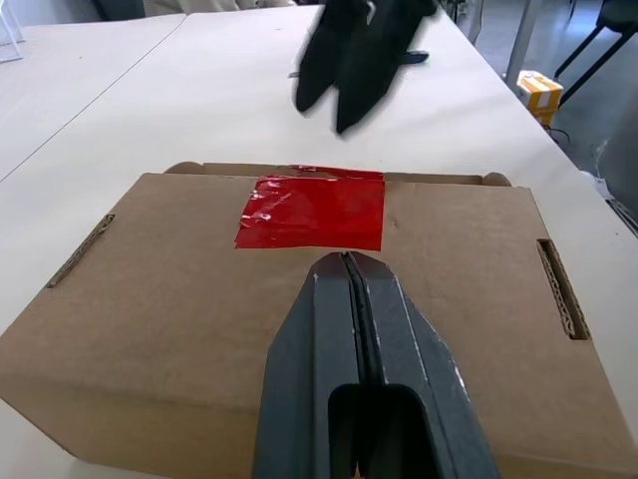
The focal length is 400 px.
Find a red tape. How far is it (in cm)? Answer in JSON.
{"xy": [291, 212], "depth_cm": 13.4}
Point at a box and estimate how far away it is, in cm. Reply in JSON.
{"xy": [134, 359], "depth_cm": 9.4}
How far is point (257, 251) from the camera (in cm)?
12.0
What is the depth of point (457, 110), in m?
0.34
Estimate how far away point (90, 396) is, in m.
0.09
